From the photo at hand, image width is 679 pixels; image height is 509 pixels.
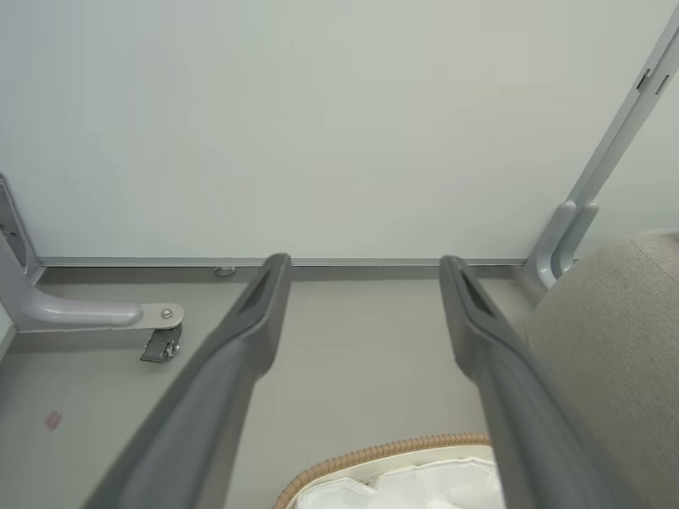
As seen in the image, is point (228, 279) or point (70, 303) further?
point (228, 279)

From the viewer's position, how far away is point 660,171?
2.351ft

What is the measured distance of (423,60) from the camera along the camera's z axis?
500mm

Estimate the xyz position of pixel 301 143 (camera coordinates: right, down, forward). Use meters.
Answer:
(-0.056, -0.166, 0.545)

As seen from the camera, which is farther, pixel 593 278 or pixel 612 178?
pixel 612 178

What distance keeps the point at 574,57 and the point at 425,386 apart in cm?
57.2

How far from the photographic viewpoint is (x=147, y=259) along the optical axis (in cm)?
63.0

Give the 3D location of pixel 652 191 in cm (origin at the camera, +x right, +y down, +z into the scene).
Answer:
(67.9, -13.6, 75.2)

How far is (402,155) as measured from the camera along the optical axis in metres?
0.590

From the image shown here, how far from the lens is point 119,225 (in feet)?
1.891

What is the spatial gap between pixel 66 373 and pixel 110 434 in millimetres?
125

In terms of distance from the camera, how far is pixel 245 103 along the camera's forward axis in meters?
0.494

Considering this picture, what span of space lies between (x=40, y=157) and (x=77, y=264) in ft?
0.631

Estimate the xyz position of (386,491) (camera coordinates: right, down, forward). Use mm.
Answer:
(51, 254, 394)

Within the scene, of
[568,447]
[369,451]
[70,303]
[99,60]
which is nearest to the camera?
[568,447]

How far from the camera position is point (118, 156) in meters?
0.507

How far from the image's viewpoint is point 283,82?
486 millimetres

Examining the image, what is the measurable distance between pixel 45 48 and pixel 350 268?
0.602 m

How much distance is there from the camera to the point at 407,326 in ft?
2.315

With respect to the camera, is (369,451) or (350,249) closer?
(369,451)

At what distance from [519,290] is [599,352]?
16.20 inches

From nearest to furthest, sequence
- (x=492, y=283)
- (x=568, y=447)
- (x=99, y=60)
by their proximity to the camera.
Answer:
(x=568, y=447)
(x=99, y=60)
(x=492, y=283)

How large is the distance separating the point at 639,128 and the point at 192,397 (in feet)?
2.813
